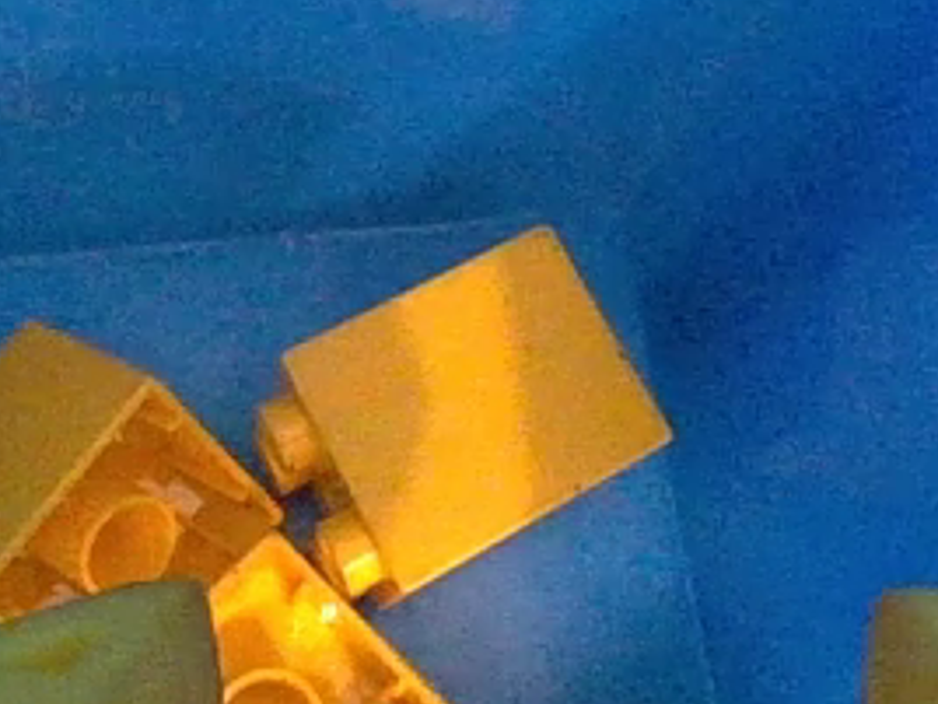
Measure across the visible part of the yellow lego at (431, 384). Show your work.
Real size ≈ 3.1 cm
Edges: (385, 304), (514, 529)
Size in pixels = √((514 - 385)² + (529 - 304)²) = 259 px
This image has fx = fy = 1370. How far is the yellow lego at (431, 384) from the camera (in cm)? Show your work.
Distance from the camera = focal length · real size / size in pixels = 1370 · 3.1 / 259 = 16.4 cm
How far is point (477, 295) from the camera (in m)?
0.170
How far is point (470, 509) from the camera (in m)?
0.161
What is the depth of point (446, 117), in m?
0.165
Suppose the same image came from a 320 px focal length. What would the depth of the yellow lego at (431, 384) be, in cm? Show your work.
Distance from the camera = focal length · real size / size in pixels = 320 · 3.1 / 259 = 3.8 cm
